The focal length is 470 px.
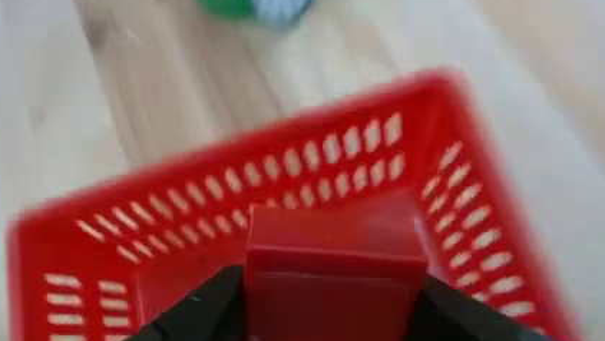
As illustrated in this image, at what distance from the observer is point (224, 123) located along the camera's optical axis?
8.48 inches

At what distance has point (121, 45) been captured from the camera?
0.246 m

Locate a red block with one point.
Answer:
(320, 305)

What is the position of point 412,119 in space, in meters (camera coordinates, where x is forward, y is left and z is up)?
(0.150, -0.034, 0.016)

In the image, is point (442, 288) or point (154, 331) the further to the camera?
point (442, 288)

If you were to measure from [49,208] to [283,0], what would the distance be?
0.441 feet

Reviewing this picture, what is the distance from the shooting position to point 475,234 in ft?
0.464

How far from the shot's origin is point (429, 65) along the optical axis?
0.207 meters

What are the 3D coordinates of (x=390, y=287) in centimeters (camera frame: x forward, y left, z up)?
(8.8, -1.7, -2.2)

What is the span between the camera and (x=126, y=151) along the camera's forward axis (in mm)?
220

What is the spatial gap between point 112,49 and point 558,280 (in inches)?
9.08

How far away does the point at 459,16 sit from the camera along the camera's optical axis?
213 millimetres

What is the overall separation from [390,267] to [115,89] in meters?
0.195

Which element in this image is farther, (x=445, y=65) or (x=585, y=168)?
(x=445, y=65)

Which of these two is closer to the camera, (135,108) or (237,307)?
(237,307)

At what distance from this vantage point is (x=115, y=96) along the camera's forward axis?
23.4 centimetres

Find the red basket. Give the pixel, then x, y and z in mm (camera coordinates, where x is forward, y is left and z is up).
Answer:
(178, 261), at (191, 52, -38)

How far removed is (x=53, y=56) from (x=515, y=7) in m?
0.231

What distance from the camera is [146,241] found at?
0.177 metres
